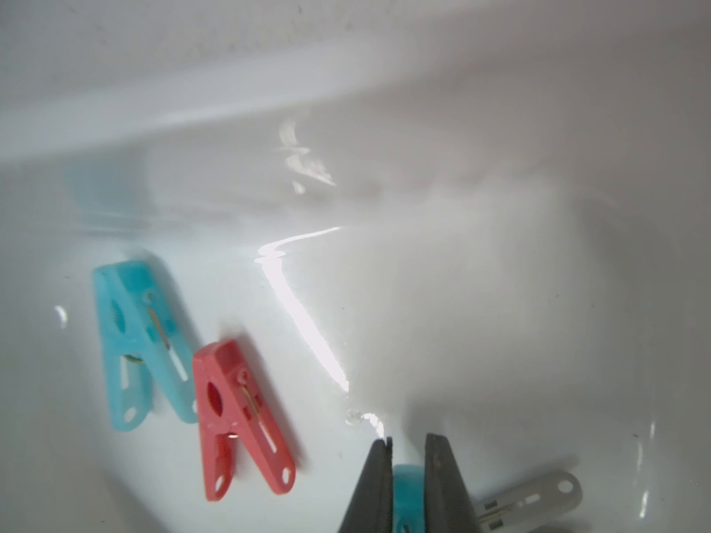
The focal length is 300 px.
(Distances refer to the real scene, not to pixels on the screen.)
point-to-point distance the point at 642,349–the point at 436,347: 0.069 m
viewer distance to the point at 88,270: 0.111 m
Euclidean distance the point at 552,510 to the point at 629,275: 0.088 m
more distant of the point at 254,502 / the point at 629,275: the point at 254,502
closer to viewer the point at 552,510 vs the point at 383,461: the point at 383,461
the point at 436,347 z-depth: 0.101 m
